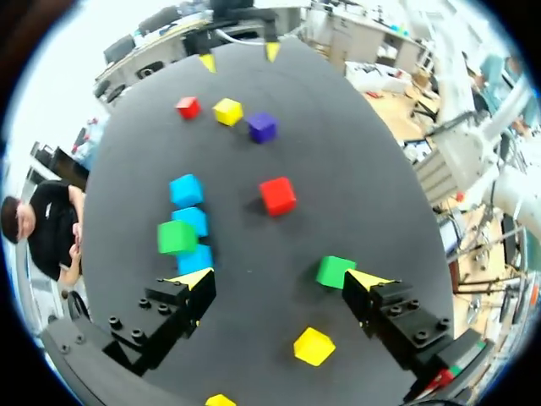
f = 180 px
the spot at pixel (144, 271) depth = 189 mm
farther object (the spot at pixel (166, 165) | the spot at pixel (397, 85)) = The spot at pixel (397, 85)
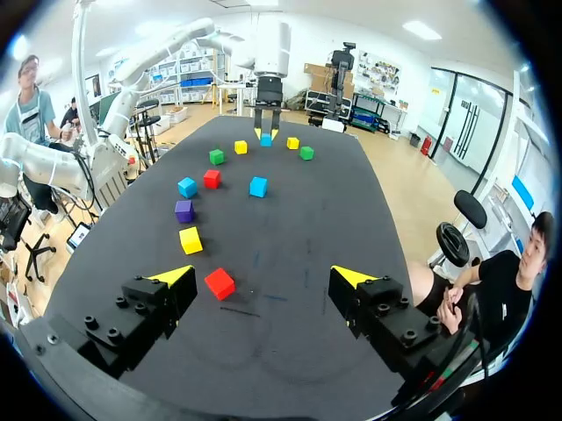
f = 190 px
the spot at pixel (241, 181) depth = 437 mm
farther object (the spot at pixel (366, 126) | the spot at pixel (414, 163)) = The spot at pixel (366, 126)
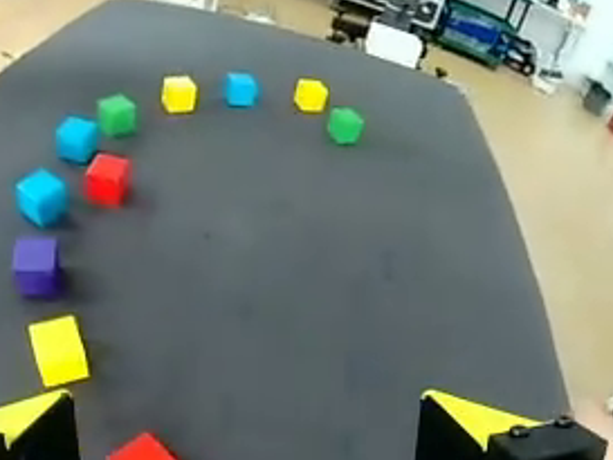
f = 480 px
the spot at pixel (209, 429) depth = 271 mm
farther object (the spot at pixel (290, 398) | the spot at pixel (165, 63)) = The spot at pixel (165, 63)
